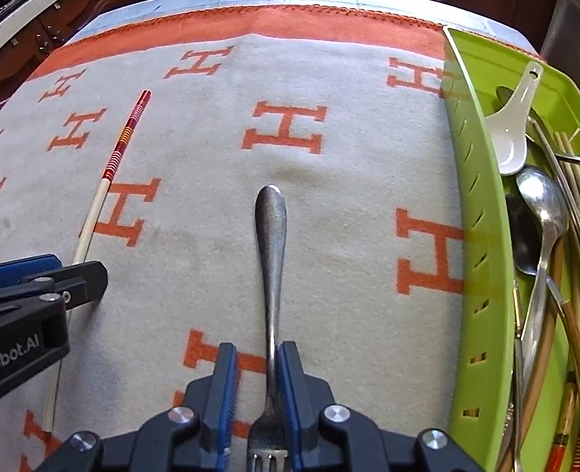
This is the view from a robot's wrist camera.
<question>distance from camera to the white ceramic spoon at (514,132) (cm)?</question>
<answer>~16.2 cm</answer>
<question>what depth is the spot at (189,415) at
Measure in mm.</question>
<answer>~71 mm</answer>
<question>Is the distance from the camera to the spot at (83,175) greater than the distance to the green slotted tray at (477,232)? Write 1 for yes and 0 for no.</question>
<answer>1</answer>
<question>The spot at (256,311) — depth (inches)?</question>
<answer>~5.3 in</answer>
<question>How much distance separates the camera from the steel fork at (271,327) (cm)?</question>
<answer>~12.8 cm</answer>
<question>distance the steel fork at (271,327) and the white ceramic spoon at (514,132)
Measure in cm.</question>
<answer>~18.7 cm</answer>
